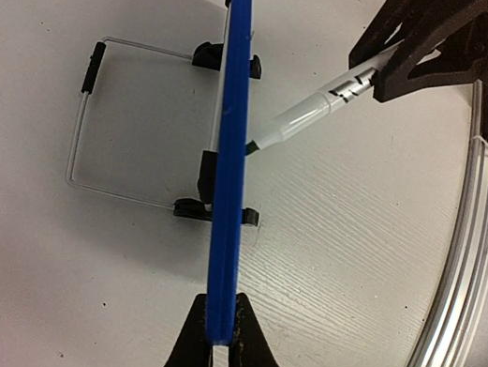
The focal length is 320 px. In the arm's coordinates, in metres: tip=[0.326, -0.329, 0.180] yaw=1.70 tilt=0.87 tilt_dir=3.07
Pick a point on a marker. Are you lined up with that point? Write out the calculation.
Marker: pixel (337, 93)
Where the gripper would land if lowered straight down: (177, 282)
Gap right in the image ~ 0.036 m
Gap up in the image ~ 0.069 m
Image right, in the arm's axes = (cos(yaw), sin(yaw)) = (cos(1.70), sin(1.70)) = (-0.129, 0.992)
Image up, in the arm's axes = (-sin(yaw), cos(yaw)) = (-0.992, -0.129)
Move = gap right * image right + gap up * image up = 0.036 * (-0.129, 0.992) + 0.069 * (-0.992, -0.129) = (-0.073, 0.027) m
New position = tip + move = (0.326, -0.329) + (-0.073, 0.027) = (0.253, -0.302) m
Distance to move = sqrt((-0.073)**2 + 0.027**2) = 0.078 m
Lined up (within 0.02 m)? 0.078 >= 0.02, so no
